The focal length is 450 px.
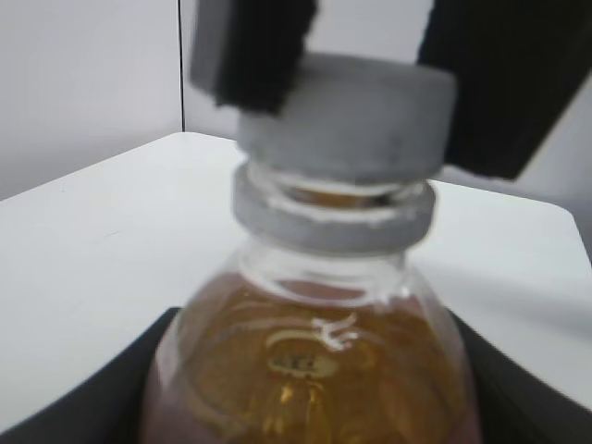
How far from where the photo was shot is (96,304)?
27.4 cm

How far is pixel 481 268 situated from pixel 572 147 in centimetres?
21.2

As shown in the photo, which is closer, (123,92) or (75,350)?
(75,350)

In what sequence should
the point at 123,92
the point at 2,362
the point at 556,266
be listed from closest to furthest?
the point at 2,362
the point at 556,266
the point at 123,92

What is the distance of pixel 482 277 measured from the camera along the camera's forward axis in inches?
13.14

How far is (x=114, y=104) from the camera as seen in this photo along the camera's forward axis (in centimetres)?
51.2

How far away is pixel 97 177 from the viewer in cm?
42.7

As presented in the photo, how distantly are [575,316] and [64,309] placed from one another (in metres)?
0.326

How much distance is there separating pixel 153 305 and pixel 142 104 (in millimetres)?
340

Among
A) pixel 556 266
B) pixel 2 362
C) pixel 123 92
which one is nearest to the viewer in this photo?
pixel 2 362

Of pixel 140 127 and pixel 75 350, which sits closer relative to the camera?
pixel 75 350

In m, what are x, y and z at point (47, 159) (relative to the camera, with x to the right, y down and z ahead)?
(-0.248, -0.049, 0.454)

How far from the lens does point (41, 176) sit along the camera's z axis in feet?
1.471

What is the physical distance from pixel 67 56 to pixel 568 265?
49.1cm

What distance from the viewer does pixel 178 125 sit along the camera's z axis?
1.997 feet

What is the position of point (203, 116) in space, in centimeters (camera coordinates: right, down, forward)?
(-12.4, -12.3, 59.9)

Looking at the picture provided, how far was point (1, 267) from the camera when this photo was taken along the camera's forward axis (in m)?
0.294

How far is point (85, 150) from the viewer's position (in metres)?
0.490

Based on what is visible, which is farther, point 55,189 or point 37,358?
point 55,189

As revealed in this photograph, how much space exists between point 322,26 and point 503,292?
13.18 inches

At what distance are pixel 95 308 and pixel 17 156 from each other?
0.772ft

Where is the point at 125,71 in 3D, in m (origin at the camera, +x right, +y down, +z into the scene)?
(-0.195, -0.155, 0.515)

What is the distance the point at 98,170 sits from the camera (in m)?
0.440
